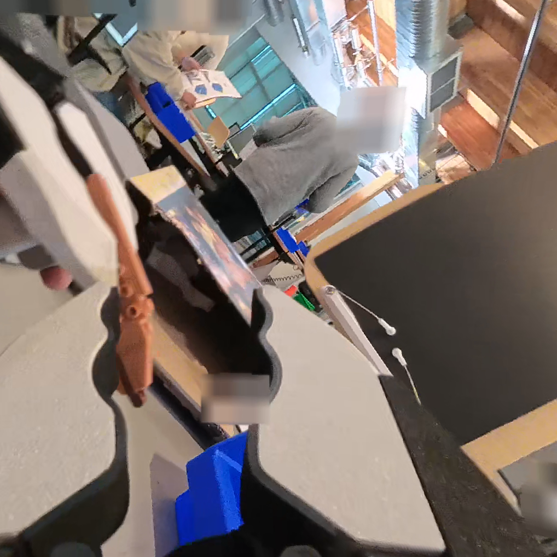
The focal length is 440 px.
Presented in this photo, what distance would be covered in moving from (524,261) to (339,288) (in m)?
0.225

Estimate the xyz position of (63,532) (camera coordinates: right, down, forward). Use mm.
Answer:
(-32, 38, 58)

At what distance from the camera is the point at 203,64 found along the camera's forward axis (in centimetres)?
289.7

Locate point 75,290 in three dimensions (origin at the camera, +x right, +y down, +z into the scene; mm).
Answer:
(-168, 10, 339)

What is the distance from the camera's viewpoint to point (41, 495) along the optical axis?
5.8 cm

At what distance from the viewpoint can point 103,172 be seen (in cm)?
17.8

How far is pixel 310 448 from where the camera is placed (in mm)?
77

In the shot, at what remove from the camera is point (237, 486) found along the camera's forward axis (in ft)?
0.997

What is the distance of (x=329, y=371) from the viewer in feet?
0.318

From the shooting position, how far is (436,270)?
0.619m

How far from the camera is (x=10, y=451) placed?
0.209 ft

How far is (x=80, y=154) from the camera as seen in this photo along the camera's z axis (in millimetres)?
168

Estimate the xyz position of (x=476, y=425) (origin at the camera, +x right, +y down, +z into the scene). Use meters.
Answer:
(0.216, 0.169, 0.542)
